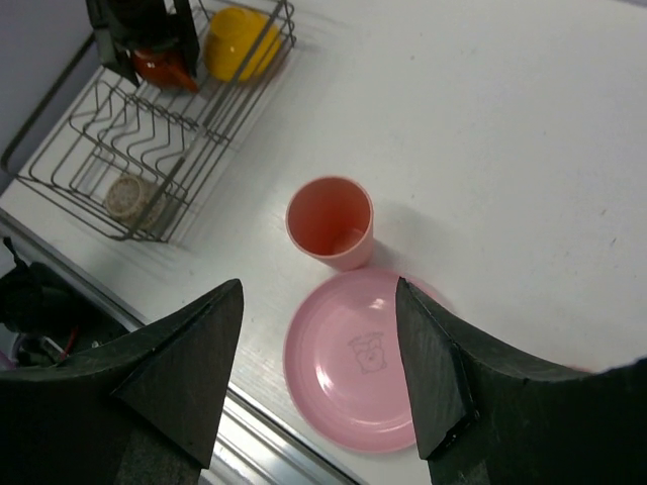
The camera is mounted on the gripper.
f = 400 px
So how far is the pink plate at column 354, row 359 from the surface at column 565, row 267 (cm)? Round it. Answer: 27 cm
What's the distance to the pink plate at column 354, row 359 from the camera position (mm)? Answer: 467 mm
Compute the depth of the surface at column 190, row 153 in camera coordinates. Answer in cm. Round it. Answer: 60 cm
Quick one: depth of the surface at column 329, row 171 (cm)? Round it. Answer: 55 cm
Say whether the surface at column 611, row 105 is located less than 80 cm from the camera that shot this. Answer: yes
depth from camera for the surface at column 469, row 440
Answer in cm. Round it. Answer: 7 cm
